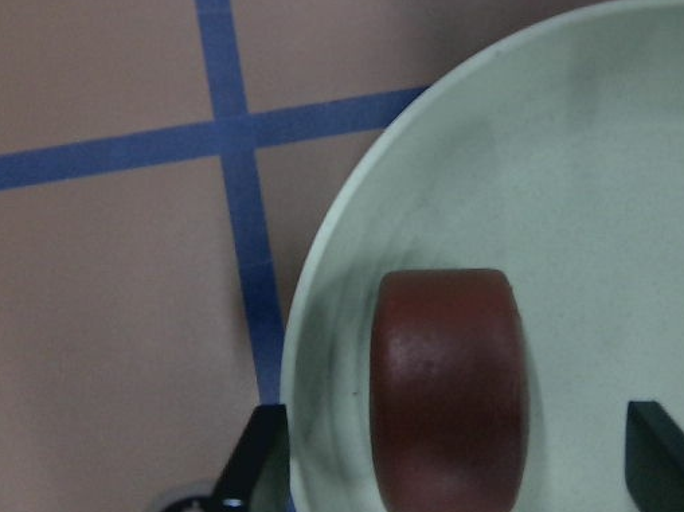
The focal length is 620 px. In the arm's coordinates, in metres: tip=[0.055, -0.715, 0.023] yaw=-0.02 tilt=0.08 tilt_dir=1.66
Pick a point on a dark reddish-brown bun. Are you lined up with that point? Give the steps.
Dark reddish-brown bun: at (450, 395)
Going straight down, the gripper lands at: (453, 424)
Offset right in the image ~ -0.002 m
Offset up in the image ~ 0.015 m
Image right, in the arm's axes = (cos(yaw), sin(yaw)) = (cos(-0.02), sin(-0.02)) = (1.000, -0.020)
Image up, in the arm's axes = (-sin(yaw), cos(yaw)) = (0.020, 1.000)
Move = offset right * image right + offset up * image up = -0.002 * (1.000, -0.020) + 0.015 * (0.020, 1.000) = (-0.002, 0.015) m
Target = tip + move = (0.055, -0.715) + (-0.002, 0.015) = (0.053, -0.700) m
Distance to move = sqrt((-0.002)**2 + 0.015**2) = 0.015 m
Lined up (within 0.02 m)? 0.015 < 0.02, so yes
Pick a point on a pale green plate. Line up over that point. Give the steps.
Pale green plate: at (643, 172)
Going straight down, the gripper lands at: (453, 424)
Offset right in the image ~ 0.054 m
Offset up in the image ~ 0.065 m
Image right, in the arm's axes = (cos(yaw), sin(yaw)) = (cos(-0.02), sin(-0.02)) = (1.000, -0.020)
Image up, in the arm's axes = (-sin(yaw), cos(yaw)) = (0.020, 1.000)
Move = offset right * image right + offset up * image up = 0.054 * (1.000, -0.020) + 0.065 * (0.020, 1.000) = (0.055, 0.064) m
Target = tip + move = (0.055, -0.715) + (0.055, 0.064) = (0.110, -0.651) m
Distance to move = sqrt(0.055**2 + 0.064**2) = 0.084 m
Already lined up (within 0.02 m)? 0.084 >= 0.02, so no
